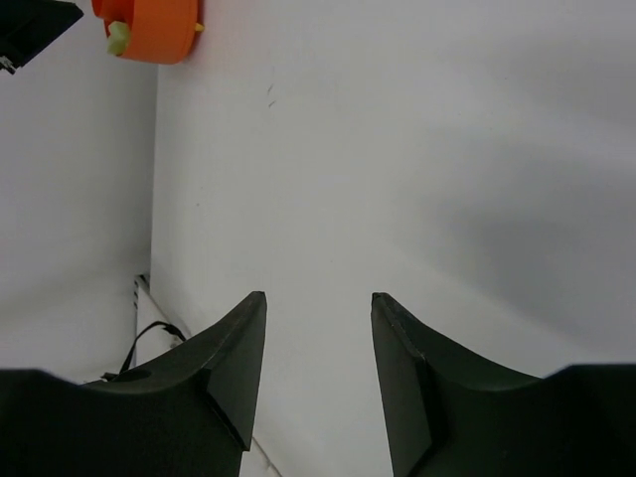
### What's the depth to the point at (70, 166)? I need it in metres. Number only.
0.737

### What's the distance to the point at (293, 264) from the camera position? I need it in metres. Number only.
0.454

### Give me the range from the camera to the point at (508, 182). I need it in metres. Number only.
0.265

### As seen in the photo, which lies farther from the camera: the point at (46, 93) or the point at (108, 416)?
point at (46, 93)

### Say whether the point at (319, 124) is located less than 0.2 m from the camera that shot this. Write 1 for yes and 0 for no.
0

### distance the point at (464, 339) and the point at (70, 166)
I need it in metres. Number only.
0.768

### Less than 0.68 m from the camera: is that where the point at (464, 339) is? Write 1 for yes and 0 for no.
1

